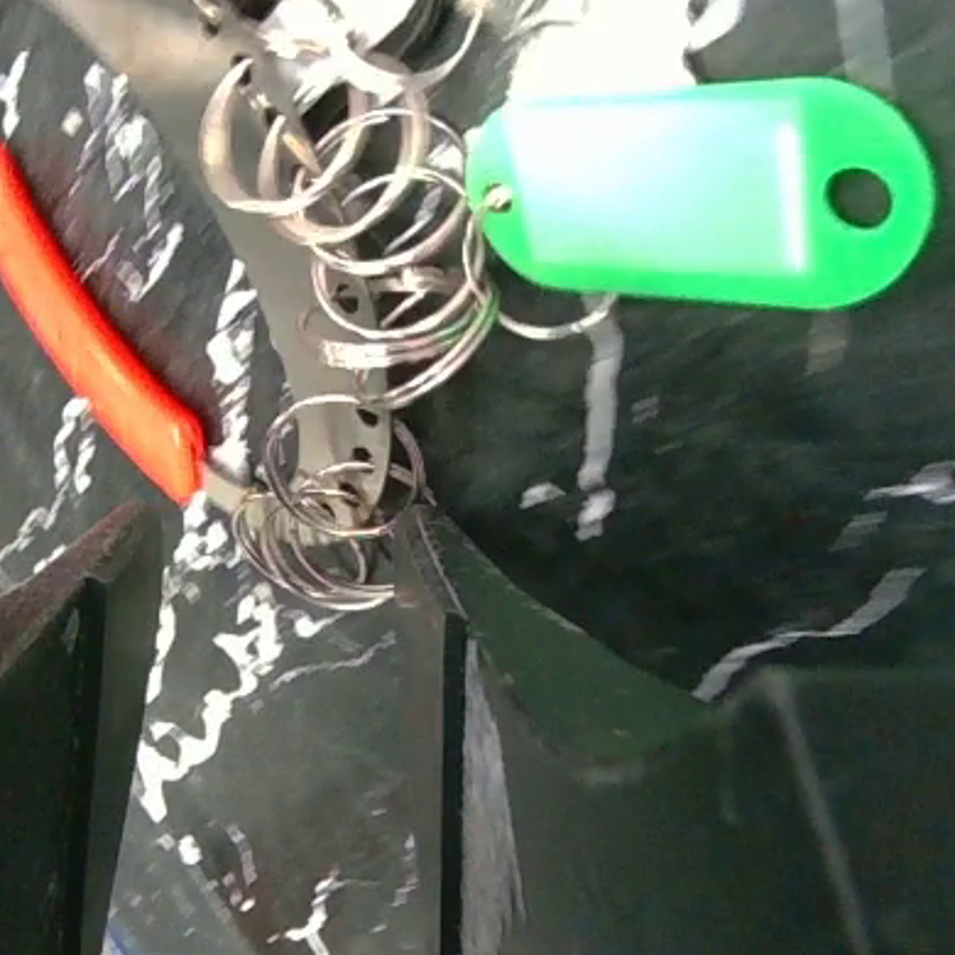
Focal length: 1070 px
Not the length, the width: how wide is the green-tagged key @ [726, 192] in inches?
around 0.8 in

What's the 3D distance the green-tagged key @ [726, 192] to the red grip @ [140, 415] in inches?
around 4.5 in

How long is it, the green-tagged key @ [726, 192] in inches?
around 1.9 in

